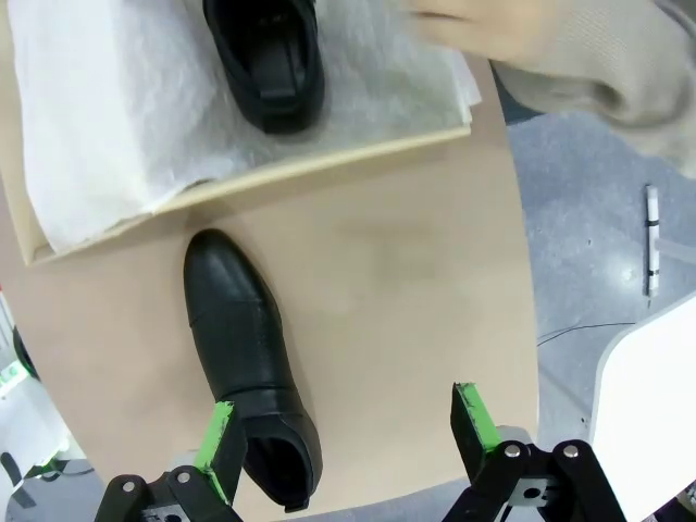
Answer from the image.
Which of point (x=284, y=301) and point (x=85, y=203) is at the front, depth-wise? -> point (x=85, y=203)
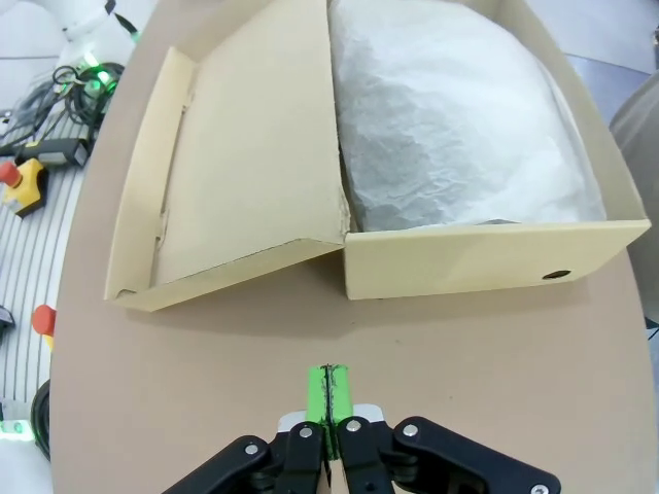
Which of point (x=292, y=255) and point (x=143, y=70) is at the front, depth-wise? -> point (x=292, y=255)
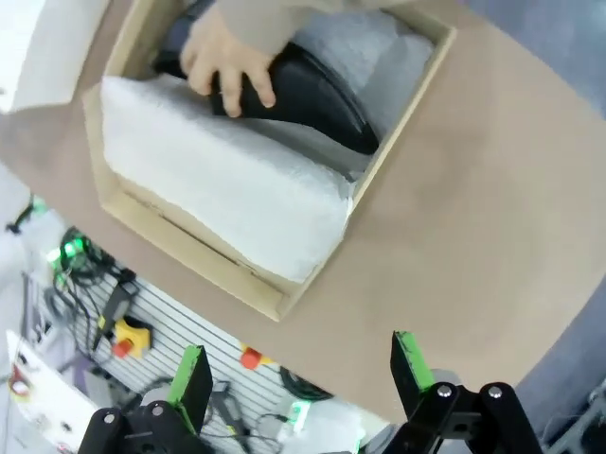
Which of point (x=226, y=199) and point (x=368, y=367) is at the front, depth-wise? -> point (x=226, y=199)
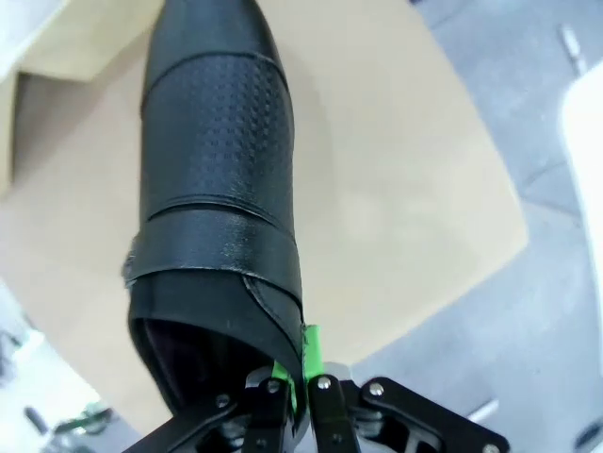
Which of point (x=590, y=276) and point (x=187, y=174) is at the front, depth-wise? -> point (x=187, y=174)
